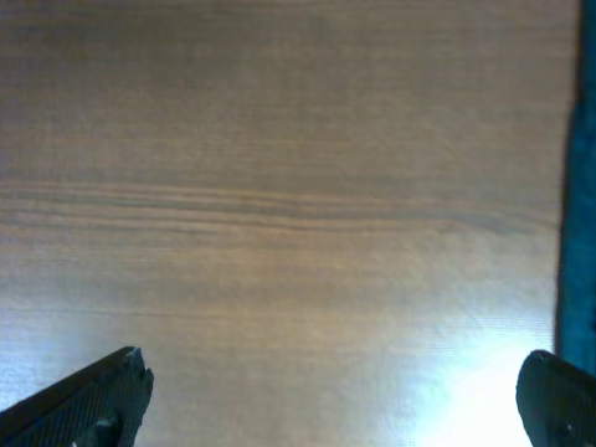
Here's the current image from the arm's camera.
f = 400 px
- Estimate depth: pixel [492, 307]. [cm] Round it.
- 30 cm
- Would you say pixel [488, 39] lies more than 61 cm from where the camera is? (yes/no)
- No
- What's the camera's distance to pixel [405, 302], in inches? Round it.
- 12 in
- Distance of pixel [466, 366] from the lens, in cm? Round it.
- 30 cm
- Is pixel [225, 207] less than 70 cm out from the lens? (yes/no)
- Yes
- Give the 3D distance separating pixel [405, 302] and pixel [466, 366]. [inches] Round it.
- 3 in
